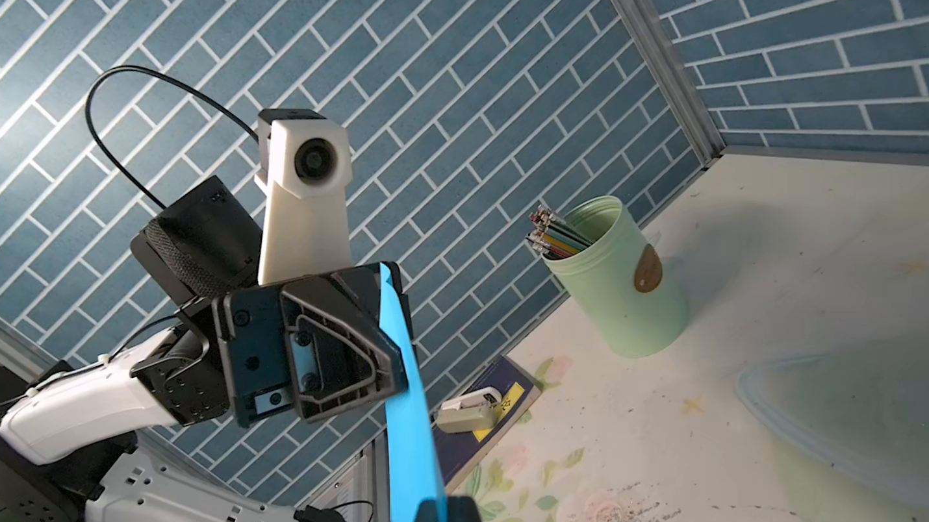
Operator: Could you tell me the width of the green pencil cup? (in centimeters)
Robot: 9.9 cm
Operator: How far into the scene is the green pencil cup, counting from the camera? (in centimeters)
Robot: 47.8 cm
